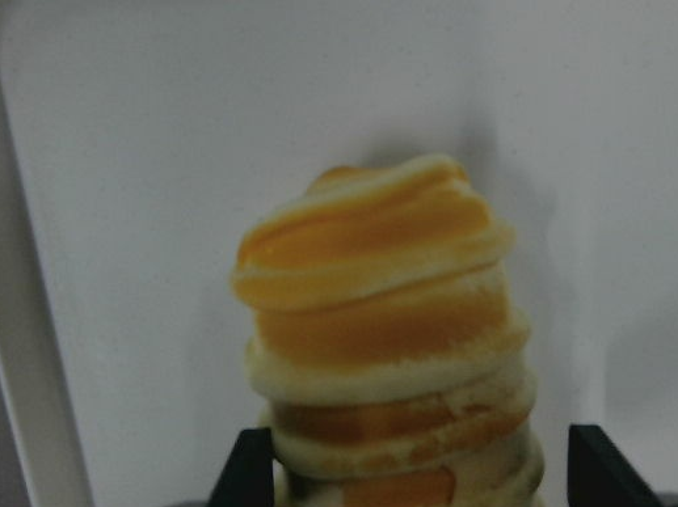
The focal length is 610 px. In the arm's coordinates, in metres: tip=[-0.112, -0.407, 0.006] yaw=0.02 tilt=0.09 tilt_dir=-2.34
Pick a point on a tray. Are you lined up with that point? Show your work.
Tray: at (158, 74)
Spot straight below the gripper: (418, 454)
Error right in the image ≈ -0.065 m
Error up in the image ≈ 0.099 m
Image right, in the arm's axes = (cos(yaw), sin(yaw)) = (cos(0.02), sin(0.02)) = (1.000, 0.020)
Image up, in the arm's axes = (-sin(yaw), cos(yaw)) = (-0.020, 1.000)
Move = error right × image right + error up × image up = -0.065 × (1.000, 0.020) + 0.099 × (-0.020, 1.000) = (-0.067, 0.098) m
Goal = tip + move = (-0.112, -0.407) + (-0.067, 0.098) = (-0.179, -0.309) m
Length of the move = √((-0.067)² + 0.098²) = 0.119 m
Lined up (within 0.02 m)? 0.119 ≥ 0.02, so no
